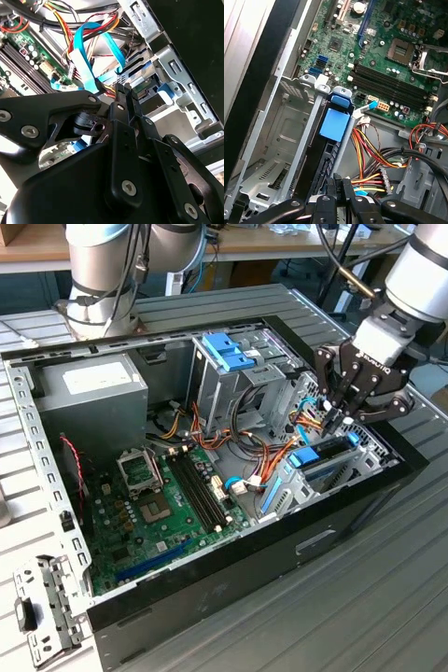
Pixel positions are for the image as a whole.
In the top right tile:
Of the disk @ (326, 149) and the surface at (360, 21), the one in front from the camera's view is the disk @ (326, 149).
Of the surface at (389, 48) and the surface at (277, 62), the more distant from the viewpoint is the surface at (389, 48).
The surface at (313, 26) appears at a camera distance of 31 cm.
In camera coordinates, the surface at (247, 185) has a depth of 18 cm.
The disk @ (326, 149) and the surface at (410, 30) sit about 27 cm from each other.
